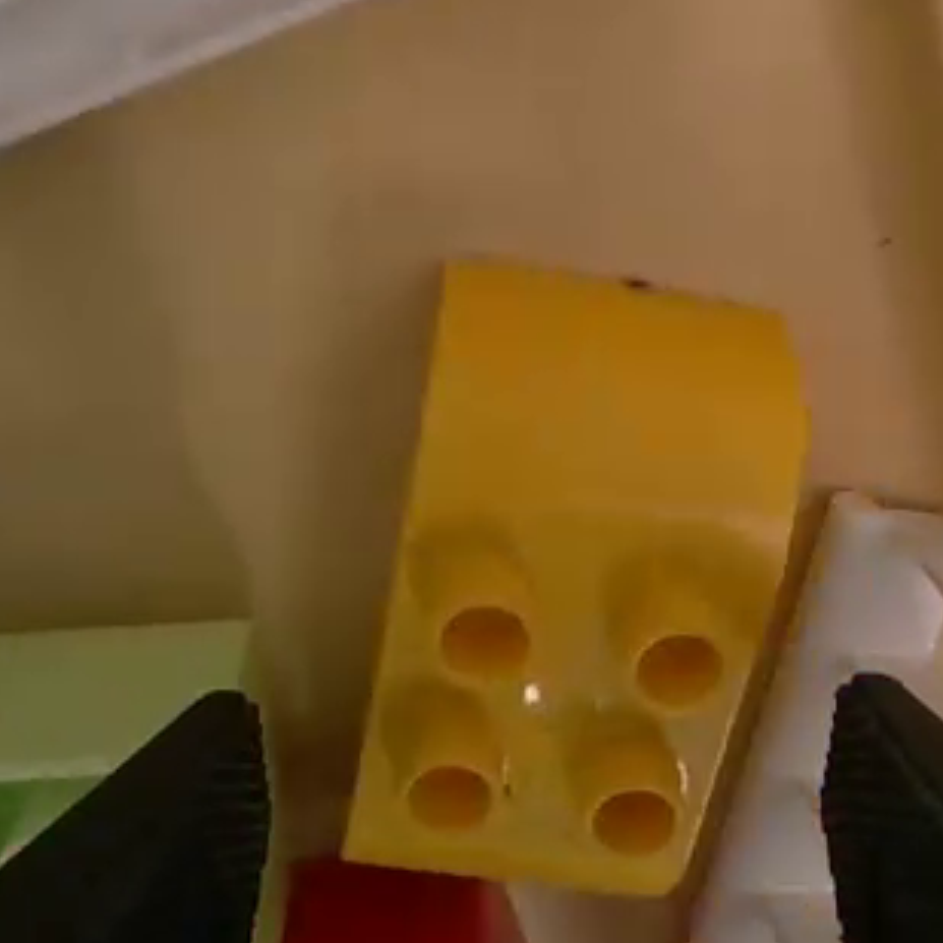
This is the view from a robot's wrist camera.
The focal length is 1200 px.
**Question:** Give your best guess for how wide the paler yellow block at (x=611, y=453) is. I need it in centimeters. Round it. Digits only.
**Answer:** 3

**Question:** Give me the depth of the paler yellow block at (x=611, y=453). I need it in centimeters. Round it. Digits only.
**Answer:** 10

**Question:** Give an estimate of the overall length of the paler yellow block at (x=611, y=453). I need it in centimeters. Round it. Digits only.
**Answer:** 6

